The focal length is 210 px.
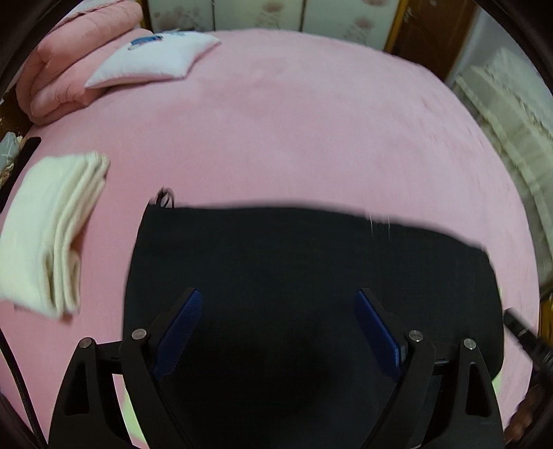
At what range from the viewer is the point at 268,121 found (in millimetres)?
346

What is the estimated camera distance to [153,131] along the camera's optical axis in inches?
13.14

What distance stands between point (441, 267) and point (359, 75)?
607mm

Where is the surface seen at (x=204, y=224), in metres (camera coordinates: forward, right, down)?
(0.239, -0.082, -0.013)

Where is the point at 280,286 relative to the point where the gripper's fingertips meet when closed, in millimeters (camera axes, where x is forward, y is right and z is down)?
(77, 5, 14)

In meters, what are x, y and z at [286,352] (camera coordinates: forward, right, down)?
(0.177, 0.010, 0.107)

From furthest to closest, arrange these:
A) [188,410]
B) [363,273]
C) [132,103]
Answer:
[132,103] > [363,273] > [188,410]

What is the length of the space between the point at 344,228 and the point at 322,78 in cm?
46.4

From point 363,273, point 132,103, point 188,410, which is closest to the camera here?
point 188,410

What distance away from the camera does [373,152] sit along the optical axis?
324mm

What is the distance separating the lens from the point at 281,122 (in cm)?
34.6

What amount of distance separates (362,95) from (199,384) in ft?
2.059

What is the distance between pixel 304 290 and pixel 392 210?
0.174 metres

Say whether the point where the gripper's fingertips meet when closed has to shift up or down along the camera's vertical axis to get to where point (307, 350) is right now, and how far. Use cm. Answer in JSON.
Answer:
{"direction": "down", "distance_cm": 7.1}

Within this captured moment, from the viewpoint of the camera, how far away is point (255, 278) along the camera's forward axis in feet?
0.688

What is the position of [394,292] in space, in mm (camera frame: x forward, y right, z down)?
(214, 137, 65)

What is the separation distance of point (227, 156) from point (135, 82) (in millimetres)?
552

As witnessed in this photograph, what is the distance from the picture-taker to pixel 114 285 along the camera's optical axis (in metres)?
0.214

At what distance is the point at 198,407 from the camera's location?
14.4 centimetres

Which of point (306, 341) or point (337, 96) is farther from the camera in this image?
point (337, 96)

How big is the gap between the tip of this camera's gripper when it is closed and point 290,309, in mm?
76

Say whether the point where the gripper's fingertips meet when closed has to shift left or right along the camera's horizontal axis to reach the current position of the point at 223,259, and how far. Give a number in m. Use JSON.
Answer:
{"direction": "left", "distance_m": 0.054}

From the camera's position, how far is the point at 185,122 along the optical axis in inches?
13.53

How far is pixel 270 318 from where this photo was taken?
19.1cm

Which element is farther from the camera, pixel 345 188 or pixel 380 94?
pixel 380 94

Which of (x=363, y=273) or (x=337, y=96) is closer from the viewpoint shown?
(x=363, y=273)

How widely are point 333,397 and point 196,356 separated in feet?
0.443
